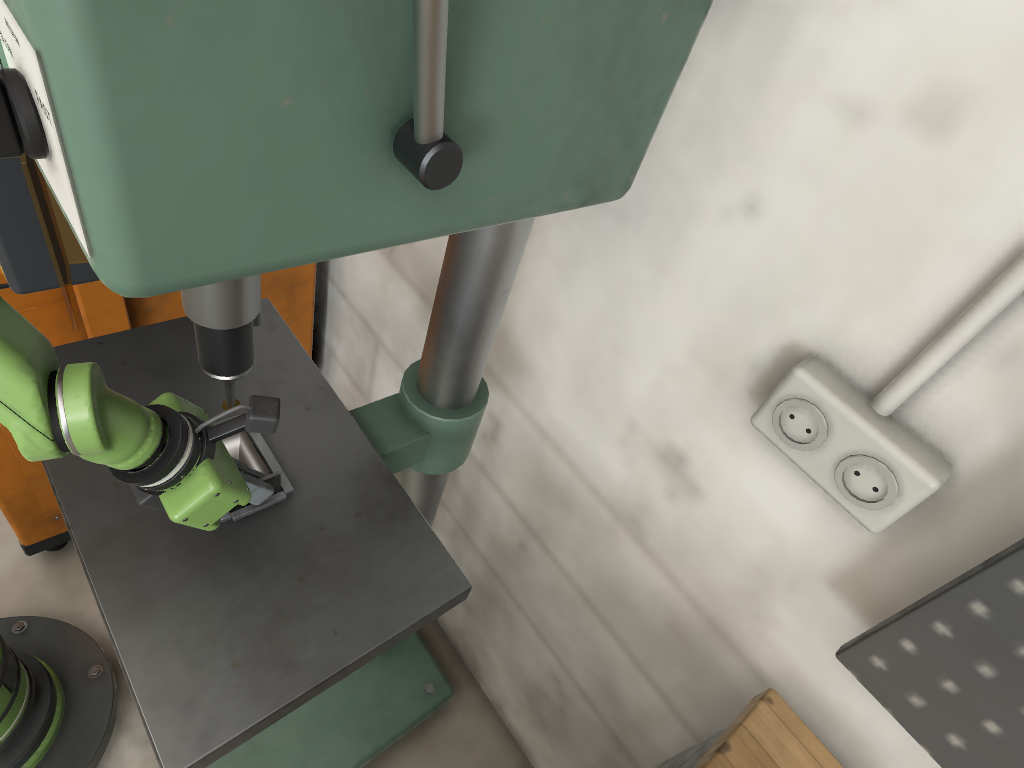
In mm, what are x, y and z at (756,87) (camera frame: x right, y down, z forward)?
(219, -265, 548)

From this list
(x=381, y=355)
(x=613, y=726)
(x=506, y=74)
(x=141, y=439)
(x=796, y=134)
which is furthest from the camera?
(x=381, y=355)

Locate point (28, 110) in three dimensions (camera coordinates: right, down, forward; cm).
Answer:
(-22.1, -12.5, 28.0)

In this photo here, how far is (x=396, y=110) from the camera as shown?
0.343m

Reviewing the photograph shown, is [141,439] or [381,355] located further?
[381,355]

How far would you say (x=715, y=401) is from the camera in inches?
27.02

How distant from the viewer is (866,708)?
662mm

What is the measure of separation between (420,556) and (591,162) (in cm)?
41.1

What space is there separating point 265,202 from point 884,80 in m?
0.465

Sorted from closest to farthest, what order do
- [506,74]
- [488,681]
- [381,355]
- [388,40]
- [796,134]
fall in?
[388,40] → [506,74] → [796,134] → [381,355] → [488,681]

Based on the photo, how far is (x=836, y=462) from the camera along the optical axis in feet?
1.813

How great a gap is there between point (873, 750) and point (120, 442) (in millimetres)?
798

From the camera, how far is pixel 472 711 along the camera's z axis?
140.2 cm

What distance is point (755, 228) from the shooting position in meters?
0.589

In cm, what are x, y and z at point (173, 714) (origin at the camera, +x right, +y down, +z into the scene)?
(-26.6, 26.0, 48.2)

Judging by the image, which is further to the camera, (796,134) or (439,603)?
(439,603)

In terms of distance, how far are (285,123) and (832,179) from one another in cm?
44.6

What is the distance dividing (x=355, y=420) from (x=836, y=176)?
0.572m

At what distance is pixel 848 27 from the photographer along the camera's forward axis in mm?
481

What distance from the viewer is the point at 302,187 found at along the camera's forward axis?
13.39 inches

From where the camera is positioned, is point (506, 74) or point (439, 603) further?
point (439, 603)

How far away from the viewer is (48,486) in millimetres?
1218

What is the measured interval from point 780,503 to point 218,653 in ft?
1.861
